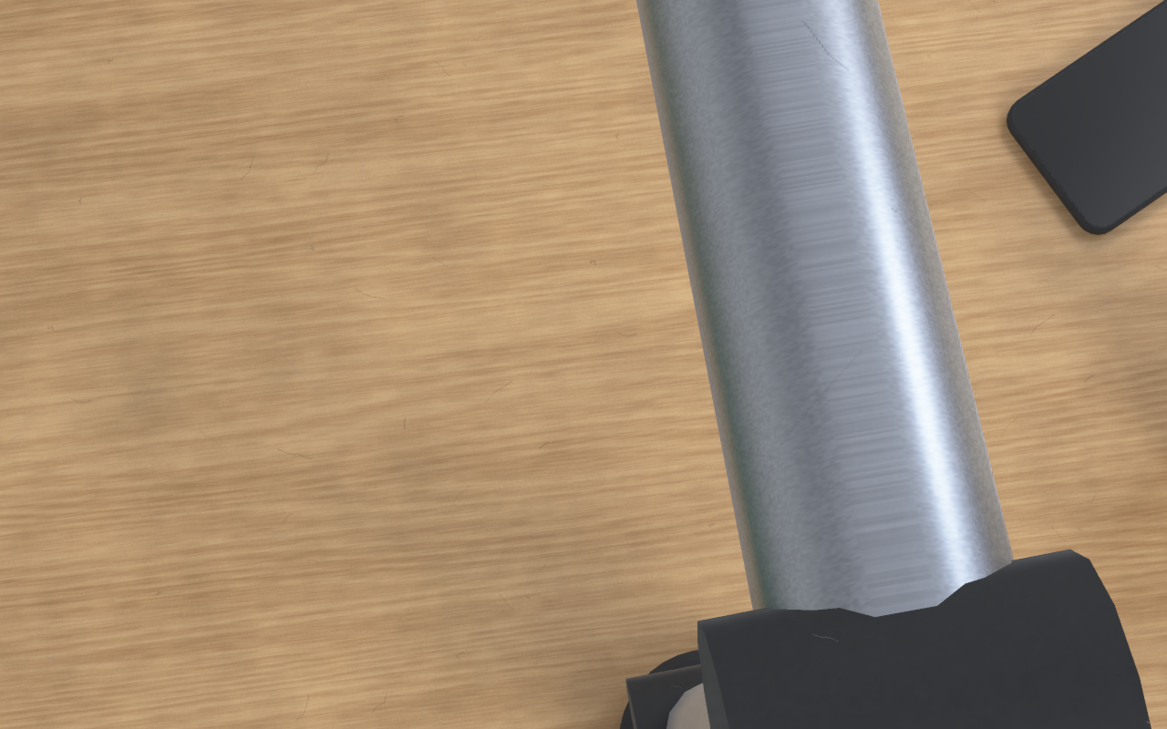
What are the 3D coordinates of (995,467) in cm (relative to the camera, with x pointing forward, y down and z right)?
(105.4, 4.4, 17.8)

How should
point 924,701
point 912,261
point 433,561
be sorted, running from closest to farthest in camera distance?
point 924,701, point 912,261, point 433,561

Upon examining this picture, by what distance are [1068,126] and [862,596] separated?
2.369 ft

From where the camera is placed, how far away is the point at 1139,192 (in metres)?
1.067

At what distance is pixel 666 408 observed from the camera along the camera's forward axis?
3.474ft

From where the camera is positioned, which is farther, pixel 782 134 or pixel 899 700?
pixel 782 134

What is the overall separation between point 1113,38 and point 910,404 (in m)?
0.720

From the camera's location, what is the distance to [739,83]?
428mm

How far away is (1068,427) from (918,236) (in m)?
0.657

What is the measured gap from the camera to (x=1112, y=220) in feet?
3.494

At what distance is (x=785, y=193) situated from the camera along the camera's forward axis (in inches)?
16.39

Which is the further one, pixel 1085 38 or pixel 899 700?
pixel 1085 38

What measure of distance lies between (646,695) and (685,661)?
0.083 meters

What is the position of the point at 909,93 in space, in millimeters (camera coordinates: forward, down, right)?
(1084, -121, 145)

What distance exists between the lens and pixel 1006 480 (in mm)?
1053

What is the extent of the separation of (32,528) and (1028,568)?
730mm

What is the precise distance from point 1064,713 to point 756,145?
0.374ft

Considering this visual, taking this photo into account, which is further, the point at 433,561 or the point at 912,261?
the point at 433,561

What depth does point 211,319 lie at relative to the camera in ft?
3.498

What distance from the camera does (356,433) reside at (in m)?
1.057

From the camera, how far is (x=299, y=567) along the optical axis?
104.7 cm

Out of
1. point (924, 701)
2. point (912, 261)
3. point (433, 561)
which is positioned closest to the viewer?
point (924, 701)

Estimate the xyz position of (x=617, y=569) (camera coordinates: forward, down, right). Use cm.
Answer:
(104.6, 8.9, 1.5)
